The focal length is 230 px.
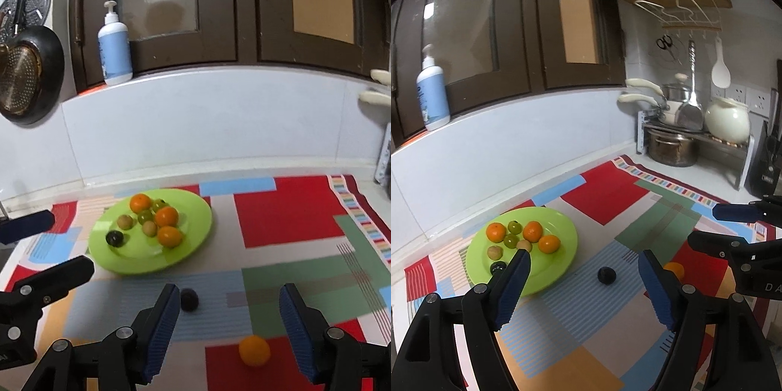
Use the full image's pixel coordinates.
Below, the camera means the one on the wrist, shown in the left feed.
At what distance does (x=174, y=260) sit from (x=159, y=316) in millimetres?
222

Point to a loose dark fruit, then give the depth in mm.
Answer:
(190, 299), 244 mm

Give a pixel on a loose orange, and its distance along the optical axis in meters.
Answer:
[254, 350], 0.174 meters

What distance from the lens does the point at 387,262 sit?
250 millimetres

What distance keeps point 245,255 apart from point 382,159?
41.1cm

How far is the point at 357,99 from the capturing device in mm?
372

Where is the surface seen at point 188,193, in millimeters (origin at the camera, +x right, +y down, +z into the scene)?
(-13, -4, 444)

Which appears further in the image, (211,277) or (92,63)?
(92,63)

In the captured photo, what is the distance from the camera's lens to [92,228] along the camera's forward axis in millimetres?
426

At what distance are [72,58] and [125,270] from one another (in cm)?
47.1

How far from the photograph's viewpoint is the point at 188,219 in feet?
1.291

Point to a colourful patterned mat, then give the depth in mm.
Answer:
[293, 216], 378 mm

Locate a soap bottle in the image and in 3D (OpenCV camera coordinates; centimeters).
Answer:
(114, 47), at (-16.2, -28.3, 35.3)

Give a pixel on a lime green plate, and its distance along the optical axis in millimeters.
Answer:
(188, 245), 325 millimeters

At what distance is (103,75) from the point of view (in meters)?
0.432

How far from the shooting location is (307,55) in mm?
393

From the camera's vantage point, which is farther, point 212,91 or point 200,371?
point 212,91

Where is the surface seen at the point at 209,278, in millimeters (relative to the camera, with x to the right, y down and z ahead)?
(17, 109, 291)

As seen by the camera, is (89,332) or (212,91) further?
(212,91)

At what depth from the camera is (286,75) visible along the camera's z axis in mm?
368

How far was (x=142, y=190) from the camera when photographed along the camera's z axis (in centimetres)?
48.7

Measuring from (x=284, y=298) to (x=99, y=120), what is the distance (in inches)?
17.85
